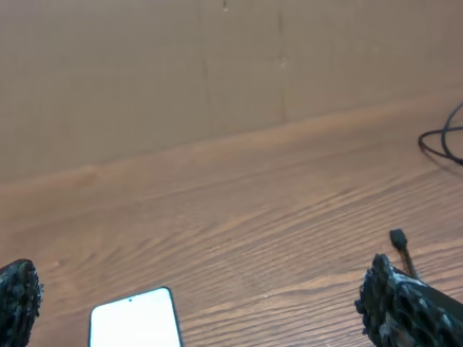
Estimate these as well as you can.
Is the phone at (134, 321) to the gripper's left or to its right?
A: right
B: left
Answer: B: left
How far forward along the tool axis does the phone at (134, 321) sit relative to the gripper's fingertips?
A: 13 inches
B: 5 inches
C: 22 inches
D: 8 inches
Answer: B: 5 inches
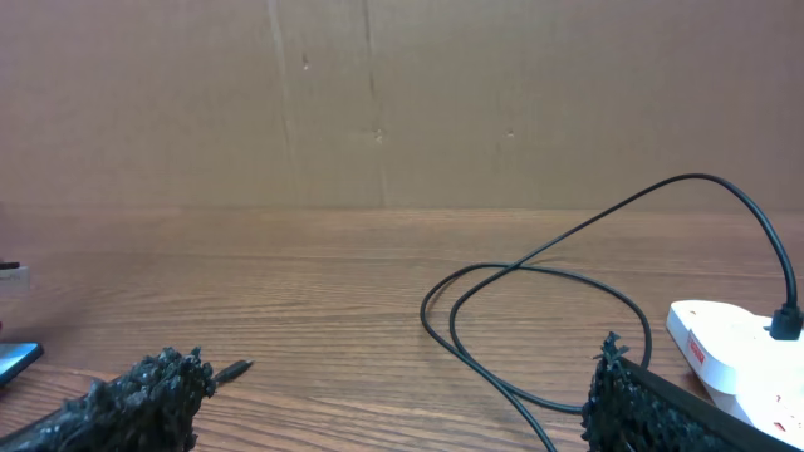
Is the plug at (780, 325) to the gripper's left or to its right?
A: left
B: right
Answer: B: right
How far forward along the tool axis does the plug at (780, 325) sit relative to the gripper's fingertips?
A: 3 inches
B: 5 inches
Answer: B: 5 inches
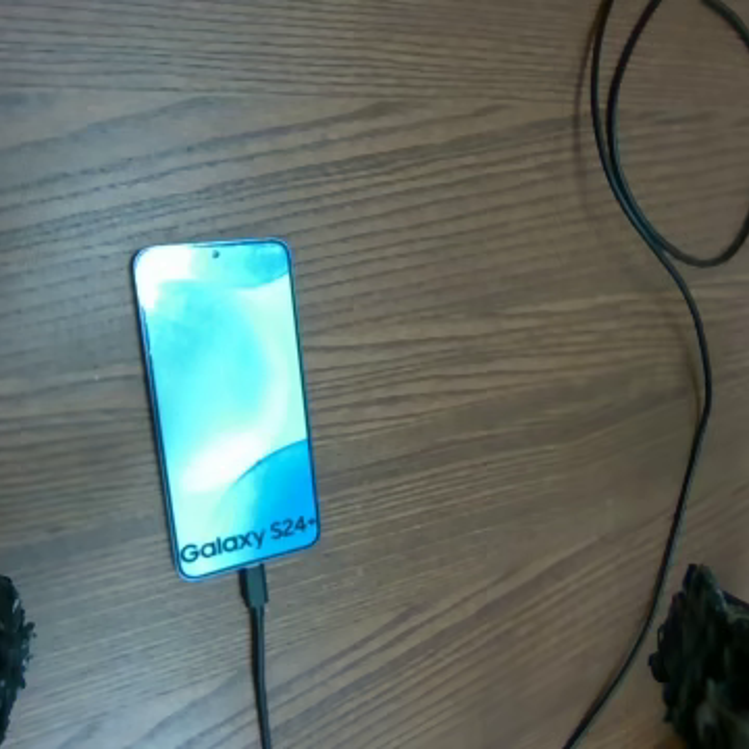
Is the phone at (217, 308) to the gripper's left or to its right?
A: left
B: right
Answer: A: left
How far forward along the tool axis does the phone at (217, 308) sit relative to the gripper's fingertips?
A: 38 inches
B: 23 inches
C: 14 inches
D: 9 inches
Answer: D: 9 inches
